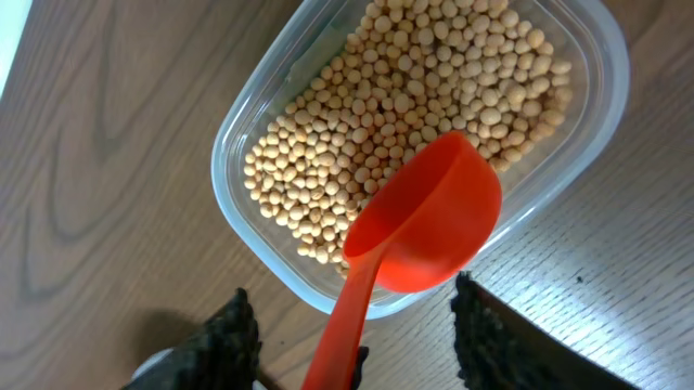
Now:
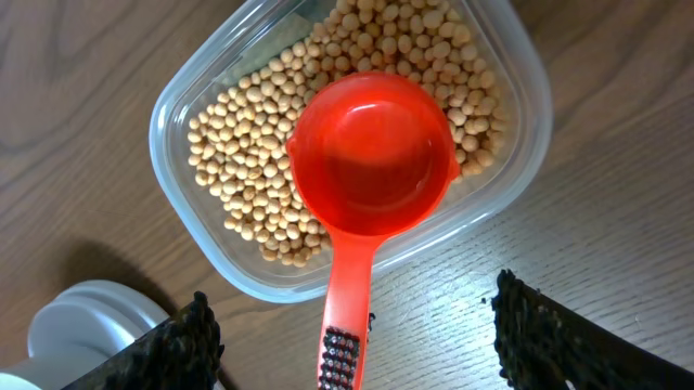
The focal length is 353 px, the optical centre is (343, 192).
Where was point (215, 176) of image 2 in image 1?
[278, 205]
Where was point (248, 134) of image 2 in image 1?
[303, 157]
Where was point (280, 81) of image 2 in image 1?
[325, 98]
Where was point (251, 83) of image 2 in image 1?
[297, 107]
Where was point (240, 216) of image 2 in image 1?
[311, 240]
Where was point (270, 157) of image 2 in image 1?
[329, 174]
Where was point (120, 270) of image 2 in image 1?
[191, 333]
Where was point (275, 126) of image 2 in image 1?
[329, 142]
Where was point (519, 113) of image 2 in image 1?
[584, 58]
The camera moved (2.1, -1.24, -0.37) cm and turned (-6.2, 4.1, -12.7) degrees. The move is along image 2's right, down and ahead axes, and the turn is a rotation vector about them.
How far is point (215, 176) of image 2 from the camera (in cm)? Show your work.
Same point in image 1: (278, 205)
Lens distortion: small
With the camera's turn undone = (278, 205) rotated by (6.2, -4.1, 12.7) degrees = (254, 149)
Disparity in x = 254 - 215 = 39 px
Pixels from centre = 254 - 343 = -89 px
Depth = (focal length * move right - pixels from centre * move ahead) / disparity = (353 * 2.1 - (-89) * (-0.37)) / 39 = (741.3 - 32.93) / 39 = 708.37 / 39 = 18.2 cm
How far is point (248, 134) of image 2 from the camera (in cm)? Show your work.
Same point in image 1: (303, 157)
Lens distortion: small
With the camera's turn undone = (303, 157) rotated by (6.2, -4.1, 12.7) degrees = (290, 107)
Disparity in x = 290 - 248 = 42 px
Pixels from centre = 290 - 343 = -53 px
Depth = (focal length * move right - pixels from centre * move ahead) / disparity = (353 * 2.1 - (-53) * (-0.37)) / 42 = (741.3 - 19.61) / 42 = 721.69 / 42 = 17.2 cm
